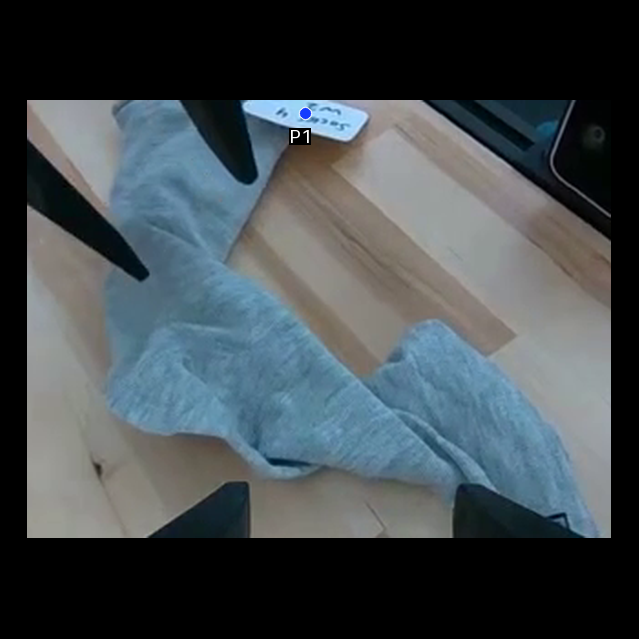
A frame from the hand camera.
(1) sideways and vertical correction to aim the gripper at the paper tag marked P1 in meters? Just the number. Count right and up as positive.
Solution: (-0.009, 0.087)
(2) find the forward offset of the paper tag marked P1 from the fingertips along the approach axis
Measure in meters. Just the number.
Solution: 0.184
